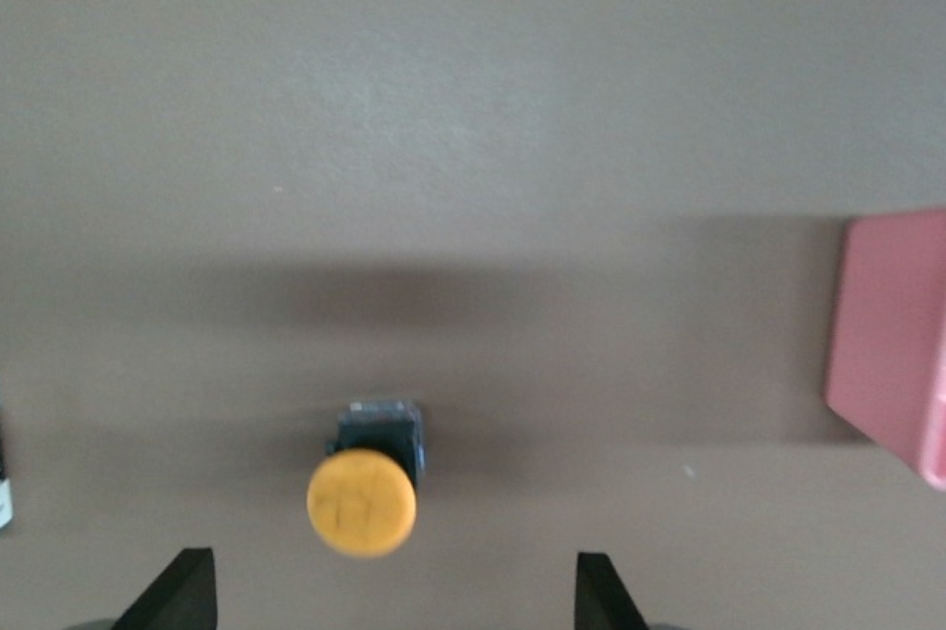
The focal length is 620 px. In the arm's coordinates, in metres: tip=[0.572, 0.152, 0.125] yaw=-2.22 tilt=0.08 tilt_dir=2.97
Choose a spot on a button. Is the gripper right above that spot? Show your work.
Button: at (361, 500)
Where the gripper would land: (403, 488)
Error right in the image ≈ -0.016 m
Error up in the image ≈ -0.004 m
Image right, in the arm's axes = (cos(yaw), sin(yaw)) = (cos(-2.22), sin(-2.22)) = (-0.605, -0.797)
Image up, in the arm's axes = (-sin(yaw), cos(yaw)) = (0.797, -0.605)
Move = error right * image right + error up * image up = -0.016 * (-0.605, -0.797) + (-0.004) * (0.797, -0.605) = (0.006, 0.015) m
Goal = tip + move = (0.572, 0.152) + (0.006, 0.015) = (0.578, 0.167) m
Length of the move = sqrt(0.006^2 + 0.015^2) = 0.016 m
Lined up (within 0.02 m)? 0.016 < 0.02, so yes
